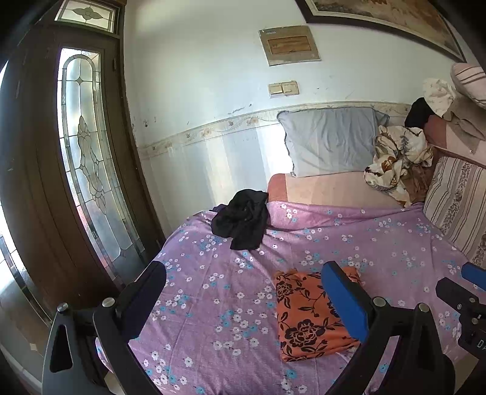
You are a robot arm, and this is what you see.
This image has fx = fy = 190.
Question: Am I right that the crumpled black garment at (243, 219) is wider than 20 centimetres? (Y/N)
Answer: Y

Question: i need the depth for the crumpled black garment at (243, 219)
In cm, please.
Answer: About 87.6 centimetres.

